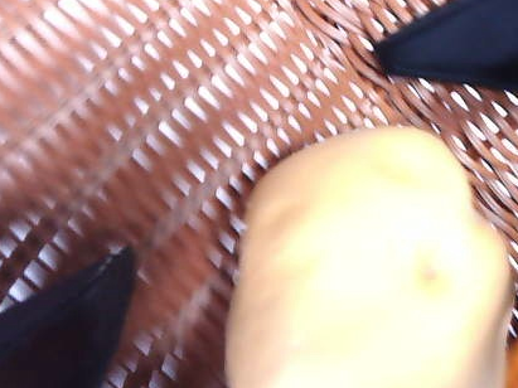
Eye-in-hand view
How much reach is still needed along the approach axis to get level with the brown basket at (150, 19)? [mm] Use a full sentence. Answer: Along the tool axis, the brown basket at (150, 19) sits beyond the tool tip by 33 mm.
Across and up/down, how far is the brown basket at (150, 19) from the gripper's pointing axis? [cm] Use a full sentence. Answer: To center the brown basket at (150, 19) on the tool axis, the gripper moves 4.5 cm left and 5.2 cm up.
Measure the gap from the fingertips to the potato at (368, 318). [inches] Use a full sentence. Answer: The Euclidean distance from the gripper fingertips to the potato at (368, 318) is 1.6 in.
